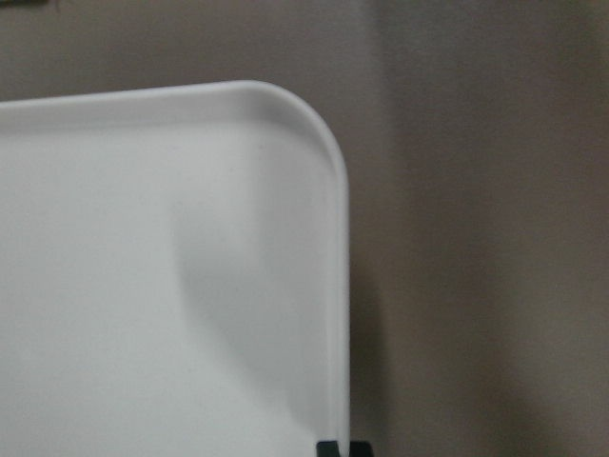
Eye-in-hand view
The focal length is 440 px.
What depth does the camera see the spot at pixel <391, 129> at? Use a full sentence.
The distance between the lens and the spot at pixel <391, 129> is 9.9 inches.
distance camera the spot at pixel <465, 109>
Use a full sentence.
From the viewpoint of this photo, the spot at pixel <465, 109> is 9.5 inches away.
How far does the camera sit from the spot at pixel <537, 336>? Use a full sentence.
The z-distance from the camera to the spot at pixel <537, 336> is 9.5 inches.
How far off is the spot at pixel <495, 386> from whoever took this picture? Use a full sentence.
The distance between the lens and the spot at pixel <495, 386> is 9.8 inches.
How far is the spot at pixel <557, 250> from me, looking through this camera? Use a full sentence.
Looking through the camera, the spot at pixel <557, 250> is about 9.3 inches away.
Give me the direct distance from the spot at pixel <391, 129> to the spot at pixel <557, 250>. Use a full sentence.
From the spot at pixel <391, 129> to the spot at pixel <557, 250> it is 4.4 inches.
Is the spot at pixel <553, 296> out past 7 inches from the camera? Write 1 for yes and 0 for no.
1
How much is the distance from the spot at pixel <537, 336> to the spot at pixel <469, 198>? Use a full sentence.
The vector from the spot at pixel <537, 336> to the spot at pixel <469, 198> has a length of 3.3 inches.
